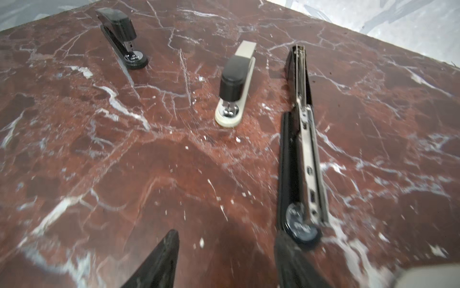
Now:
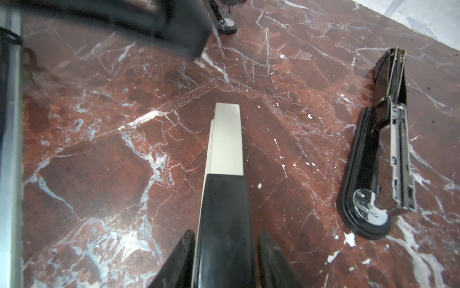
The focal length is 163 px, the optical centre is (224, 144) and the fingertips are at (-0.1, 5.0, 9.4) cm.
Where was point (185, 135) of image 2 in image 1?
[108, 217]
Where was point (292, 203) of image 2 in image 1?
[237, 247]
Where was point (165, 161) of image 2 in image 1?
[91, 262]
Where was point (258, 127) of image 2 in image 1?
[189, 173]
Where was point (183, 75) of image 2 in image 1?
[94, 138]
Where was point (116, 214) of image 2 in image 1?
out of view
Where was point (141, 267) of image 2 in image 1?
out of view
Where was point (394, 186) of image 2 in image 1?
[311, 201]
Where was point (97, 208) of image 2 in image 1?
out of view
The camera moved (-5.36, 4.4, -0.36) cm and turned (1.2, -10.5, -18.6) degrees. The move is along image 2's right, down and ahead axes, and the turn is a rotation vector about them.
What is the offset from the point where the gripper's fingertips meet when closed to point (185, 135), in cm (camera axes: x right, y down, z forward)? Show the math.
In image 1: (108, 217)
Lens distortion: small
With the camera's turn undone = (108, 217) rotated by (-1.2, 10.5, 18.6) degrees = (132, 180)
Parallax in x = 132 - 185 = -53 px
Pixels from centre = 132 - 224 = -92 px
Depth = (focal length * move right - pixels from centre * move ahead) / parallax = (163 * (-5.36) - (-92) * (-0.36)) / (-53) = (-873.68 - 33.12) / (-53) = -906.8 / (-53) = 17.1 cm
Right of the camera = (x - centre x) * depth / focal length = (185 - 224) * 17.1 / 163 = -4.1 cm
Down from the camera = (y - centre y) * depth / focal length = (135 - 144) * 17.1 / 163 = -0.9 cm
From the fingertips = (right, down, depth) - fingertips = (-4.1, -0.9, 17.1) - (-0.1, 5.0, 9.4) = (-4.0, -5.9, 7.7) cm
Would the fingertips close on that exact spot? no
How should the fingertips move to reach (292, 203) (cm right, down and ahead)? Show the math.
In image 1: (237, 247)
Lens distortion: small
With the camera's turn undone = (237, 247) rotated by (-1.2, 10.5, 18.6) degrees = (232, 257)
Parallax in x = 232 - 292 = -60 px
Pixels from centre = 232 - 224 = 8 px
Depth = (focal length * move right - pixels from centre * move ahead) / parallax = (163 * (-5.36) - 8 * (-0.36)) / (-60) = (-873.68 - (-2.88)) / (-60) = -870.8 / (-60) = 14.5 cm
Right of the camera: about 6.1 cm
Down from the camera: about 4.9 cm
From the fingertips = (right, down, depth) - fingertips = (6.1, 4.9, 14.5) - (-0.1, 5.0, 9.4) = (6.2, -0.1, 5.1) cm
Would the fingertips close on that exact spot? no
